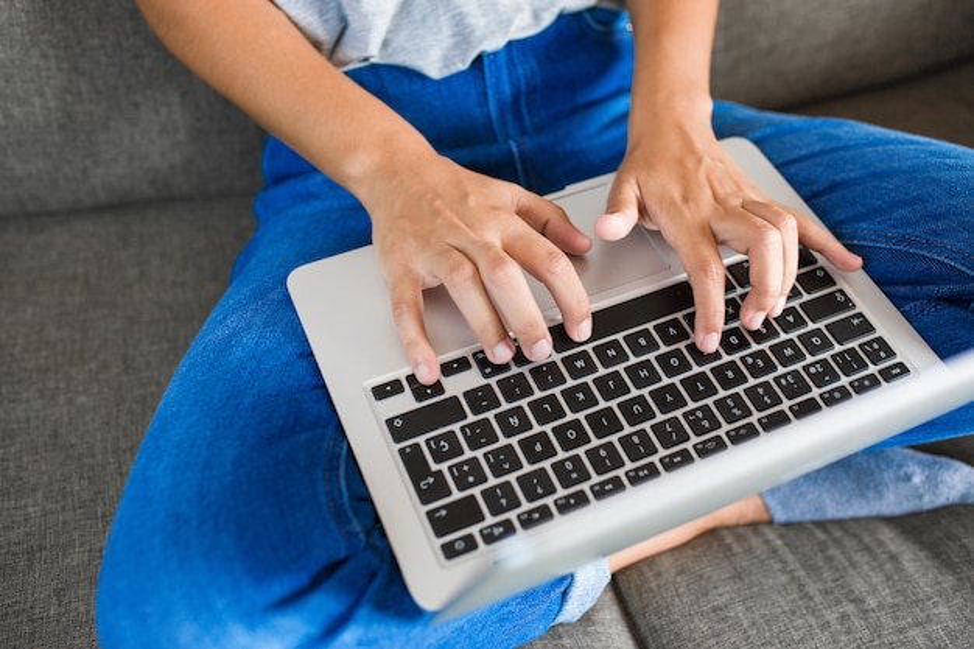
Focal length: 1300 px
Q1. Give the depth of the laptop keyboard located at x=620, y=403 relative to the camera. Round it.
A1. 71 centimetres

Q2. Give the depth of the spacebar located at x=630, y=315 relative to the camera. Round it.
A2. 74 centimetres

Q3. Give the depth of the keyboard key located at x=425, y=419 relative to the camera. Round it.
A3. 70 centimetres

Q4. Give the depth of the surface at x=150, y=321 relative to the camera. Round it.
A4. 96 centimetres

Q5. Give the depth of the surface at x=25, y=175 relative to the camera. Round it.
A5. 98 centimetres

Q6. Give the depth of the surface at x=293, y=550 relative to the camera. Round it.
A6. 68 centimetres

